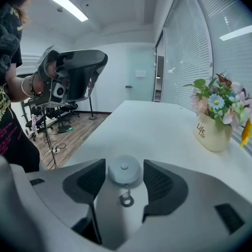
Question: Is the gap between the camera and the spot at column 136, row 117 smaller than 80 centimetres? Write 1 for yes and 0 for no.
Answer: 1

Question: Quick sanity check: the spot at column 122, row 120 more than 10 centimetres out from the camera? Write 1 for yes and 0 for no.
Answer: 1

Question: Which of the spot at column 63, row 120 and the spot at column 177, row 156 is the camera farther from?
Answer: The spot at column 63, row 120.

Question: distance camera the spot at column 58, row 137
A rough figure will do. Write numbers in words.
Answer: One hundred thirty-eight centimetres.

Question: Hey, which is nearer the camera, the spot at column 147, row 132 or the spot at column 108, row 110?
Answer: The spot at column 147, row 132.

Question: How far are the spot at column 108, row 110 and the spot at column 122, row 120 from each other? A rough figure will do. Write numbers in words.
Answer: Two hundred thirty-six centimetres.

